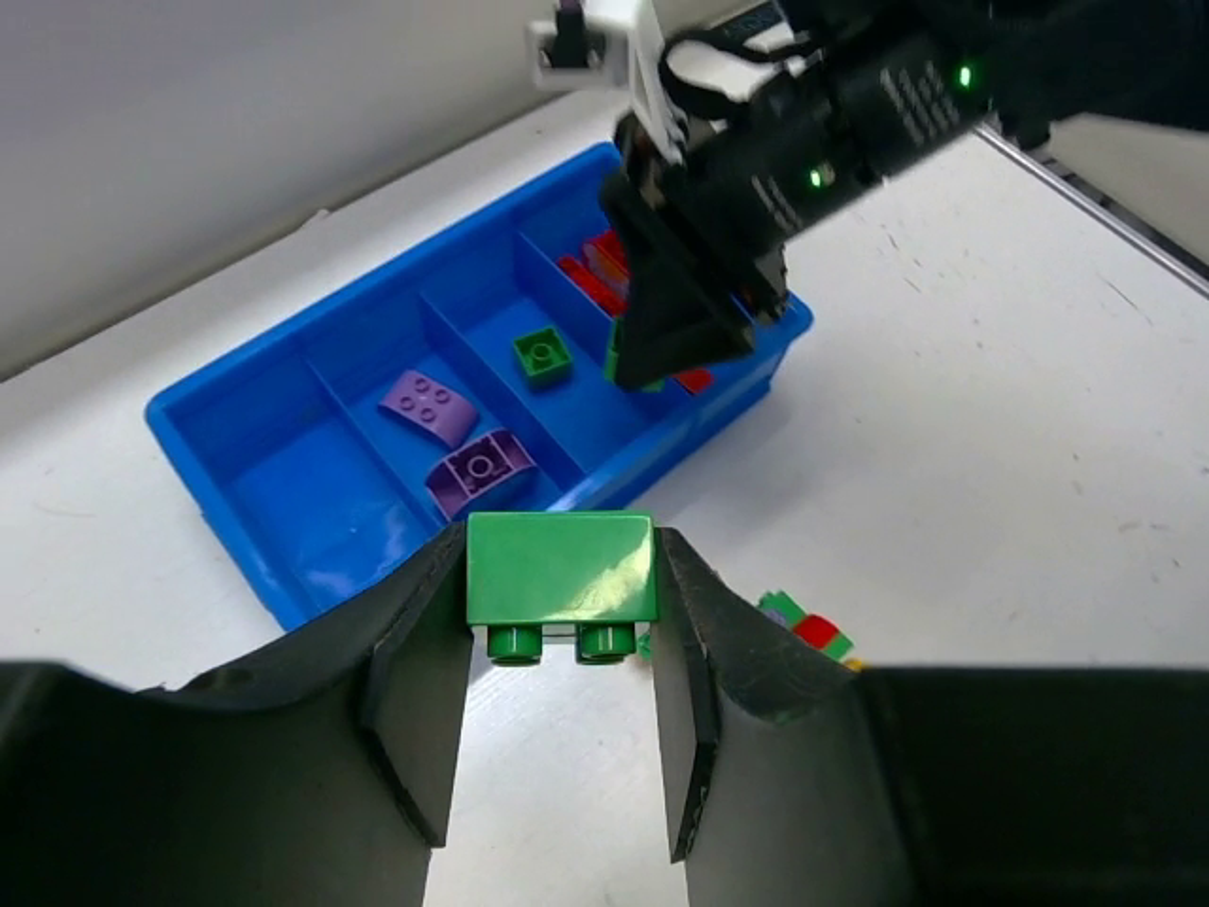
How wide does the small green studded plastic brick at (543, 354) measure?
1: 0.016 metres
2: 0.003 metres
3: 0.033 metres
4: 0.007 metres
-> 3
What's the distance between the blue tray at (305, 477) and the small green studded plastic brick at (543, 354)?
1: 0.348 metres
2: 0.176 metres
-> 2
What's the range from the camera to the blue tray at (305, 477)?
1: 0.888 metres
2: 0.474 metres
-> 2
Where along the depth axis is the green lego at (539, 567), counting from the camera?
1: 0.124 metres
2: 0.186 metres
-> 1
